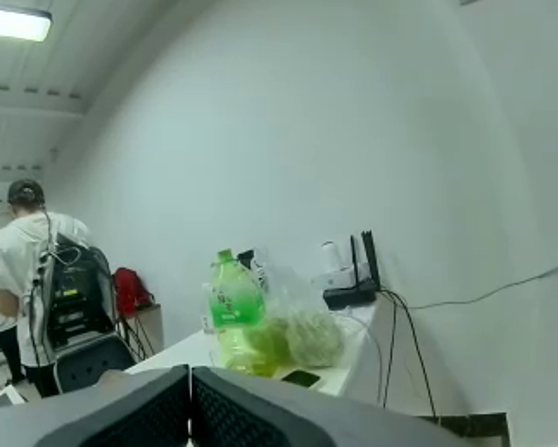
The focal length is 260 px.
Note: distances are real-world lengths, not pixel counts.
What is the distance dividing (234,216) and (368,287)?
0.786 metres

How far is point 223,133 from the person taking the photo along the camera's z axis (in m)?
1.385

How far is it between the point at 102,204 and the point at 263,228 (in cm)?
169.6

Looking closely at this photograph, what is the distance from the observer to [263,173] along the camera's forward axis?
4.307 ft

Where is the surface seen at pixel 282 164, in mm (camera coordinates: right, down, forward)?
(22, -277, 1261)

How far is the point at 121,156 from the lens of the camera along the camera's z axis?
183.3 centimetres

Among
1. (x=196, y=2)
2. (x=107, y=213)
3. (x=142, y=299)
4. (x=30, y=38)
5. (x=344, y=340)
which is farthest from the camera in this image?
(x=107, y=213)

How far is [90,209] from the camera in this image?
216.8 centimetres

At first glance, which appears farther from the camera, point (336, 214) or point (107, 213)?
point (107, 213)

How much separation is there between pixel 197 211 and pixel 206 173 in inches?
9.37

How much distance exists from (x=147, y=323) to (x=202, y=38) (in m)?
2.042

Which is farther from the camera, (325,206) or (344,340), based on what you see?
(325,206)

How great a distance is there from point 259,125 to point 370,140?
527 millimetres

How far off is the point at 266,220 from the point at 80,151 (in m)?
2.312

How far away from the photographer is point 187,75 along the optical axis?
1.453 meters

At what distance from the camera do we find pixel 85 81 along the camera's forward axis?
1.883 metres

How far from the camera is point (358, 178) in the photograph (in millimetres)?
1123

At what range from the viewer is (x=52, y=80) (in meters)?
1.640

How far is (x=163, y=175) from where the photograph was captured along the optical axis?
64.20 inches

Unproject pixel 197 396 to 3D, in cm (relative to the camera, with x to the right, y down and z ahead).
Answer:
(-2.8, 6.8, 8.7)

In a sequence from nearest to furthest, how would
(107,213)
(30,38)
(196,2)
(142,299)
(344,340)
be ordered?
(344,340) → (30,38) → (196,2) → (142,299) → (107,213)

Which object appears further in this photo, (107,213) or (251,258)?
(107,213)

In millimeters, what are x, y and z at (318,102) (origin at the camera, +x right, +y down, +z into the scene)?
(194, -528, 1151)
